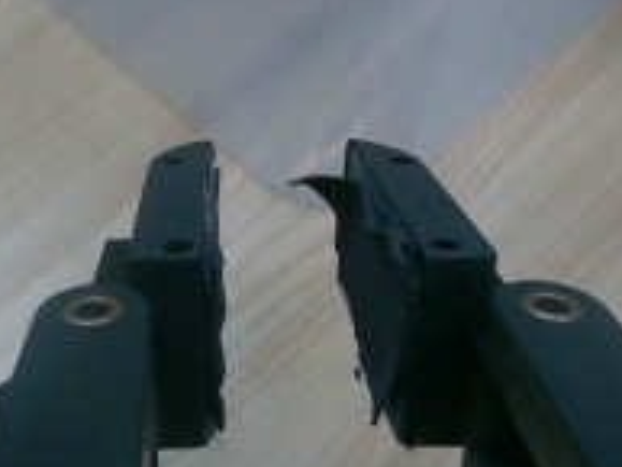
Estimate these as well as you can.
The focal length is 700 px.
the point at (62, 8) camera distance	232 millimetres
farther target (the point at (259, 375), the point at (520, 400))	the point at (259, 375)
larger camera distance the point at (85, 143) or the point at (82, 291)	the point at (85, 143)
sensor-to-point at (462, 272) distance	84 millimetres
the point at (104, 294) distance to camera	79 millimetres
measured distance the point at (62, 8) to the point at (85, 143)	56 millimetres
